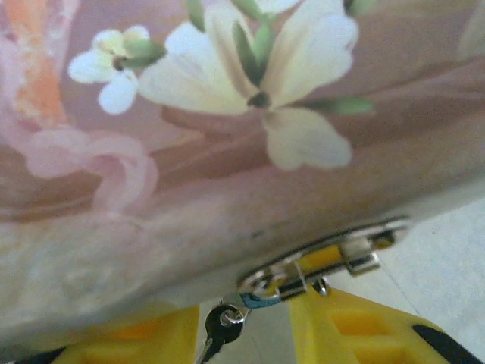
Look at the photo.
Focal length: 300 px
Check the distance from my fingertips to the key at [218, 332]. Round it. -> The gap is 0.02 meters.
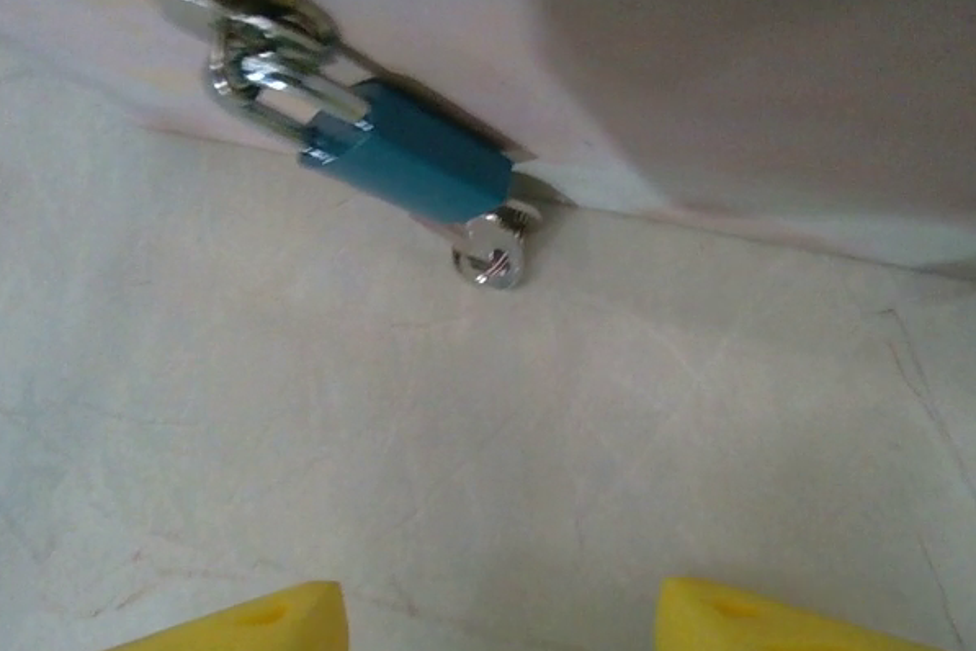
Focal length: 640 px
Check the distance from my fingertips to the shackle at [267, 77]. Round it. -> The gap is 0.08 meters.
